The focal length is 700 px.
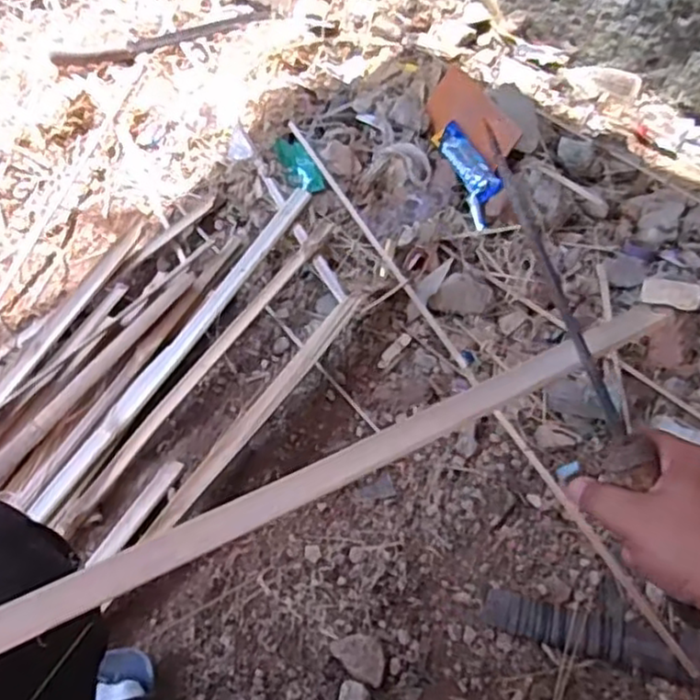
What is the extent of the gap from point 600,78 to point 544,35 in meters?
0.159

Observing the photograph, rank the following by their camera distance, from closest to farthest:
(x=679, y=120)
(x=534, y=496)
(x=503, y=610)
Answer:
(x=503, y=610), (x=534, y=496), (x=679, y=120)

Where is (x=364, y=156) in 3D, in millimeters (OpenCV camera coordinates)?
(23, -310, 1123)

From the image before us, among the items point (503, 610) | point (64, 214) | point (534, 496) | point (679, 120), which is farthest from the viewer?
point (679, 120)

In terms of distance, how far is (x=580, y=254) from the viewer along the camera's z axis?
1.076m

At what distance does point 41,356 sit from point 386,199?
54.9cm

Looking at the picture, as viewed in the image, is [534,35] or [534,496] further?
[534,35]

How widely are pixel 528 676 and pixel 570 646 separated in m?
0.058

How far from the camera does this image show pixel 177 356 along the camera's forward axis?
0.932 meters

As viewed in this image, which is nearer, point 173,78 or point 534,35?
point 173,78

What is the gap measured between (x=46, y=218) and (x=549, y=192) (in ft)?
2.567

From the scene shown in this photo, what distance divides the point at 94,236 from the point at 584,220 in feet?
2.562

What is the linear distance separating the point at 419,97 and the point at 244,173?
0.340 m

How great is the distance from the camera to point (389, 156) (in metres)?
1.121

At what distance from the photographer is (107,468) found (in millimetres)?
840

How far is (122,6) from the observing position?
130.0 centimetres

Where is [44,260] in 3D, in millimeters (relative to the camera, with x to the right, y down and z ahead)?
(-459, -135, 1052)

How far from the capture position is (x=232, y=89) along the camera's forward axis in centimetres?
118.8

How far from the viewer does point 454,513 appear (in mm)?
872

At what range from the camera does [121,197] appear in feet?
3.644

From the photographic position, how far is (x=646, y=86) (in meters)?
1.342

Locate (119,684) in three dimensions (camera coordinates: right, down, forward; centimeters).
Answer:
(-23.2, 33.7, 70.5)

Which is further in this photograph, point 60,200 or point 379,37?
point 379,37
